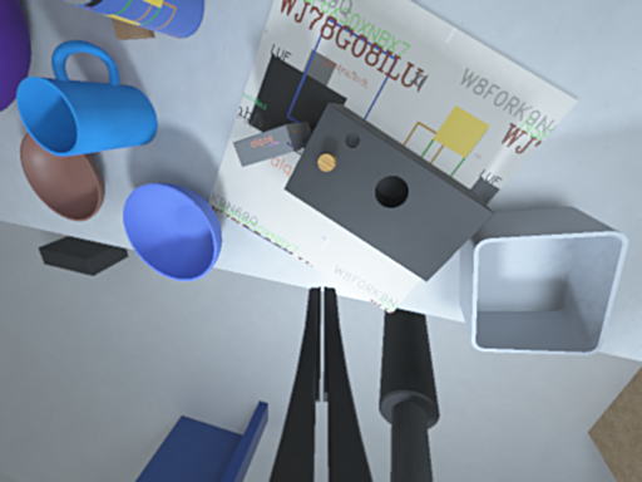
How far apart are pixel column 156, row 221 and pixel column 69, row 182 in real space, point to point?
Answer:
around 16.0 centimeters
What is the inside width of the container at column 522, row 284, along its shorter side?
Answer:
around 10.5 centimeters
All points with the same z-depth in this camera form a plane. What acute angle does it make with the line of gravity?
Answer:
around 62°
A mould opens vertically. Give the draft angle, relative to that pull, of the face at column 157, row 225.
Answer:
around 42°
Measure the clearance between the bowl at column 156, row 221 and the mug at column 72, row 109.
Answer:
around 4.9 centimeters
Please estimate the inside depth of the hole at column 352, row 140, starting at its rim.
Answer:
around 0.6 centimeters
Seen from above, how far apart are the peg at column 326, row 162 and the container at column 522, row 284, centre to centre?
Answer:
around 23.4 centimeters
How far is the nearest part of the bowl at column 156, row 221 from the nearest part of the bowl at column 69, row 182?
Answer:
around 5.7 centimeters
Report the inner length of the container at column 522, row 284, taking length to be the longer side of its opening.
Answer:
around 12.4 centimeters
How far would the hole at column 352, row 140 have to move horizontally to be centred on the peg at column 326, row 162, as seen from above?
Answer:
around 2.7 centimeters
